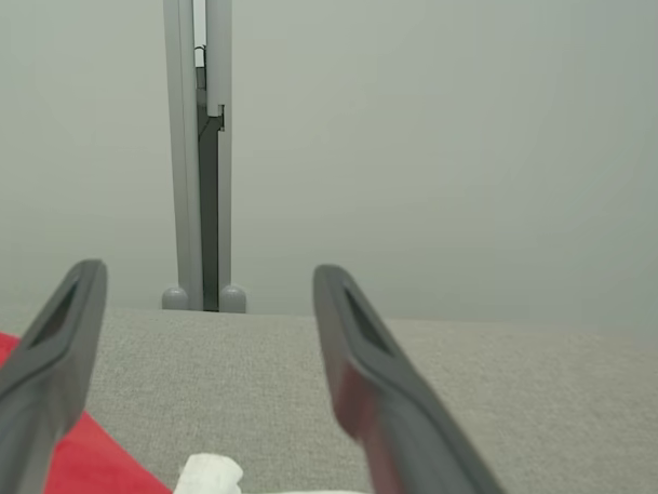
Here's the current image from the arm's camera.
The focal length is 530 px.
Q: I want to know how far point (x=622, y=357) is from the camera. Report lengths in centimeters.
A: 44 cm.
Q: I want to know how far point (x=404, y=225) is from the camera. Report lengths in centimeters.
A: 74 cm.
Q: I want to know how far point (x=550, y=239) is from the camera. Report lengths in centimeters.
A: 76 cm.
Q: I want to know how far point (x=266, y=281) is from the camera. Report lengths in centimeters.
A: 76 cm.
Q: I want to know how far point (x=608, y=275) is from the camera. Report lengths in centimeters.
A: 78 cm.
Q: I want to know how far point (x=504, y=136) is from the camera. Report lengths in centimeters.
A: 70 cm.
